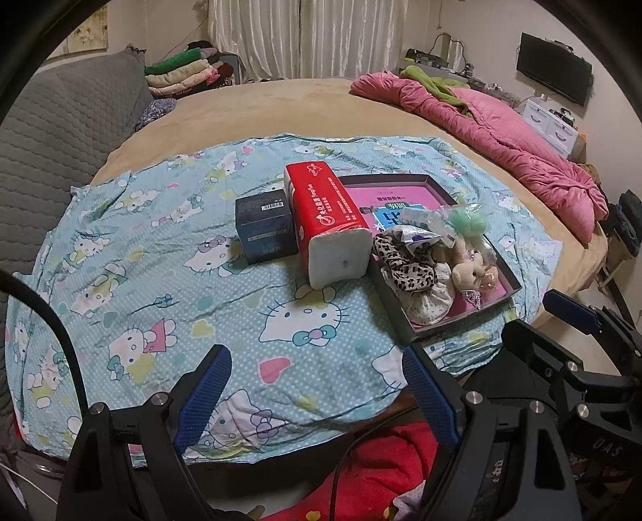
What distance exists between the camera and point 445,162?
1.863 feet

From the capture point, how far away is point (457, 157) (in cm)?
57.0

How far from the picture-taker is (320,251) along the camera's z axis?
268 mm

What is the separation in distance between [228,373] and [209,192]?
43.8cm

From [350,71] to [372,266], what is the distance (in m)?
3.100

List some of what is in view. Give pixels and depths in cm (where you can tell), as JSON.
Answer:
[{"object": "beige plush toy", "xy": [467, 274], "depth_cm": 25.8}, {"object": "dark box", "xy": [265, 227], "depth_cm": 31.0}, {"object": "grey padded headboard", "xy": [52, 119]}, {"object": "green puff", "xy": [466, 222], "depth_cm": 27.3}, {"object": "sheet", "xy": [141, 256], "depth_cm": 33.6}, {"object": "leopard-print scrunchie", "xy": [401, 264], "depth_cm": 26.4}]

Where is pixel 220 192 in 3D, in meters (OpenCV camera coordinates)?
(-0.198, -0.177, 0.446)

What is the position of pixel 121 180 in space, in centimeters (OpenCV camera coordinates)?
(-52.7, -26.6, 46.0)

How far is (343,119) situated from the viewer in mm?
731

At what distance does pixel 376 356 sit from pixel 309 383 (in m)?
0.079

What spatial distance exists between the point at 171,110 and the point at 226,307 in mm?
1376

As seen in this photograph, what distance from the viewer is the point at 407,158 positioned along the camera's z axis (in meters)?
0.562

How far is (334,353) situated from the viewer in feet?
0.851

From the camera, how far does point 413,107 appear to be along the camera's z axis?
83.7 centimetres

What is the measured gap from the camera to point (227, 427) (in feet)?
0.702

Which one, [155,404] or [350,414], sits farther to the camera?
[350,414]

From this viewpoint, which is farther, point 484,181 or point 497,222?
point 484,181

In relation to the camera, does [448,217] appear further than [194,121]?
No
